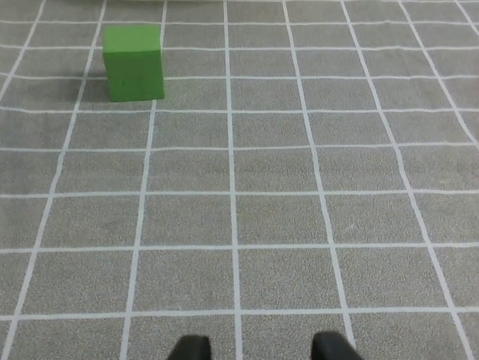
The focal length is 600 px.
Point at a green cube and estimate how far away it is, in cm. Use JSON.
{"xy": [133, 62], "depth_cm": 37.3}
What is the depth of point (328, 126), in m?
0.37
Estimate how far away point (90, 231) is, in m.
0.30
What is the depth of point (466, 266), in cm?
28.6
